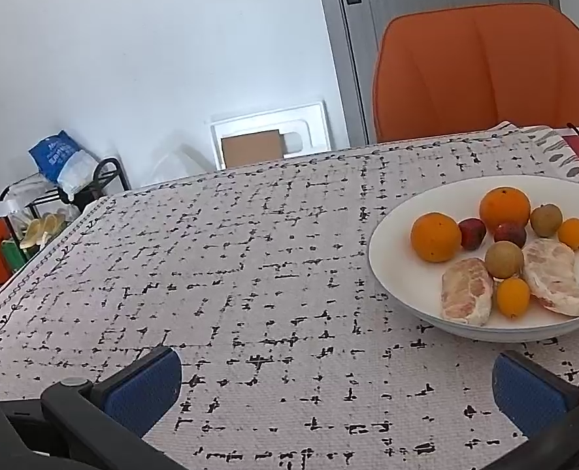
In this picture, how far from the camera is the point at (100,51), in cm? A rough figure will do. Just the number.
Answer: 186
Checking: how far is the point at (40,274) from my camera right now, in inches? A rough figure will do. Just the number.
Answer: 21
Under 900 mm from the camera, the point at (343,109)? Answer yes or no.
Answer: No.
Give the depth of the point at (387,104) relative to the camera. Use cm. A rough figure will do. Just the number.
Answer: 79
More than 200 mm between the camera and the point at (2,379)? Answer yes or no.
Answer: Yes.
